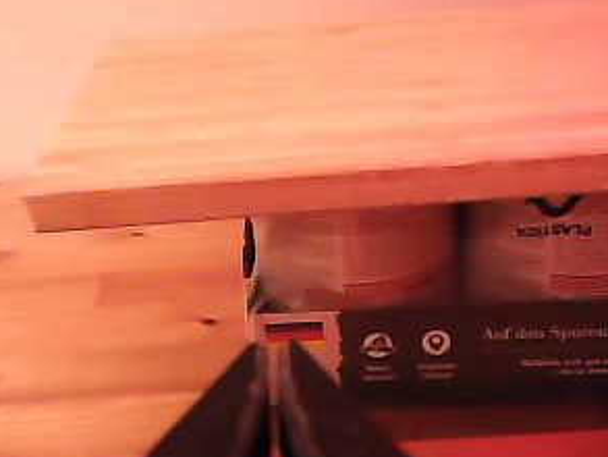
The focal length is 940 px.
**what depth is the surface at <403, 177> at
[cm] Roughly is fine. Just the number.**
35

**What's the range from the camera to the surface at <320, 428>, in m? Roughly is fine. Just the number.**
0.10

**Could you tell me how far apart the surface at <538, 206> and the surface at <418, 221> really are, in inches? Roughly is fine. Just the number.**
2

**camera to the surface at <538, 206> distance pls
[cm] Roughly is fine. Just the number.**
42

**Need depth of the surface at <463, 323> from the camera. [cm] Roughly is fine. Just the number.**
43

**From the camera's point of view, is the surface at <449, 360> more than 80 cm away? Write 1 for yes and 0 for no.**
0

